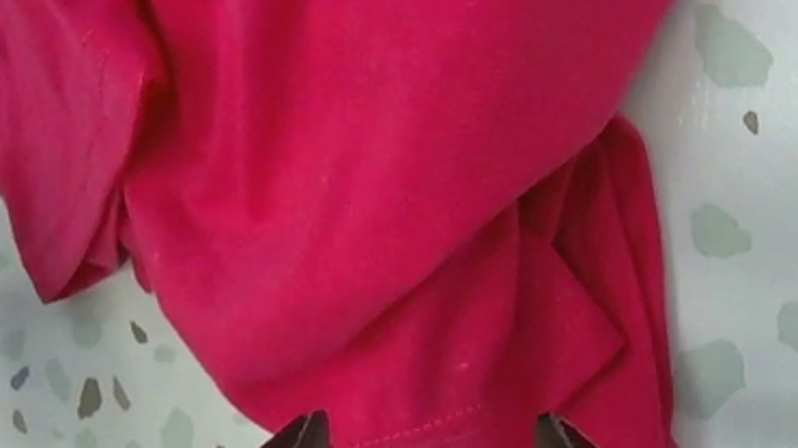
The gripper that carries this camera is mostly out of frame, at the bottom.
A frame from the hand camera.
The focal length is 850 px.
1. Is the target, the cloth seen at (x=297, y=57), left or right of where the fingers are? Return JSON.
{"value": "left"}
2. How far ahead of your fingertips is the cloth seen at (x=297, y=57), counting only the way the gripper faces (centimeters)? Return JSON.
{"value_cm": 8.8}
